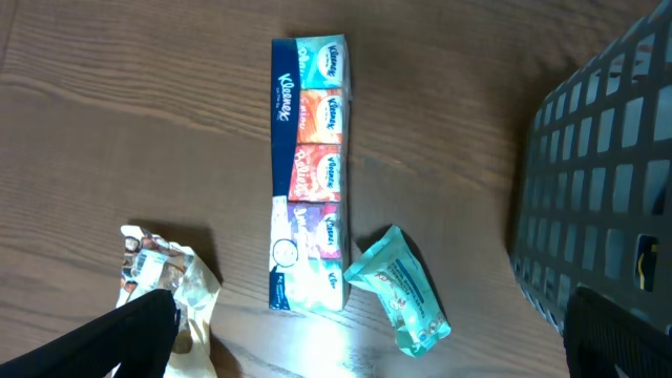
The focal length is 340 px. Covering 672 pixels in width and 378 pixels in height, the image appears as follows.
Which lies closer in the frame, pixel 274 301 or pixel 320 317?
pixel 274 301

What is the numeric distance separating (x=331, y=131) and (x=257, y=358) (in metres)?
0.27

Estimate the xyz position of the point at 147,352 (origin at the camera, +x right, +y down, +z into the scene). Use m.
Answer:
(-0.047, 0.040, 0.083)

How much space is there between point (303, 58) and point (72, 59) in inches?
11.91

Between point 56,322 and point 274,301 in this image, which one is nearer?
point 274,301

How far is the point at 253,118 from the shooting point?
39.3 centimetres

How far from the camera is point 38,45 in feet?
1.36

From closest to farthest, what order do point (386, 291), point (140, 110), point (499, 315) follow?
point (386, 291) → point (499, 315) → point (140, 110)

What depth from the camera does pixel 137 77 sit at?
404mm

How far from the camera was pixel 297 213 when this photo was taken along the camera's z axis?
1.068 feet

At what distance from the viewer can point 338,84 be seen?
0.33 meters

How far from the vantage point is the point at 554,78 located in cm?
36.9

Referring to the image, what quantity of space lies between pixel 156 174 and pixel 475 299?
1.280ft

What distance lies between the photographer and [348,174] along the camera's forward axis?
38.4cm

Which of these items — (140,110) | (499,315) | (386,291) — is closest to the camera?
(386,291)

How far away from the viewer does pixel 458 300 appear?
0.37 meters

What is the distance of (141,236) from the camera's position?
393mm

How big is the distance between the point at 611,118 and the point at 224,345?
0.41m

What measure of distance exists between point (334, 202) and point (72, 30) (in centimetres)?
38.9

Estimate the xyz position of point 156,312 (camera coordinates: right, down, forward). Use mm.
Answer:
(-46, 31, 86)

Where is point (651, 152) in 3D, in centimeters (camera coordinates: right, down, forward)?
(14.1, -1.7, 15.2)

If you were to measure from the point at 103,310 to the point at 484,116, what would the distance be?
1.629ft

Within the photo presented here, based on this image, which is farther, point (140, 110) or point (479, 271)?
point (140, 110)
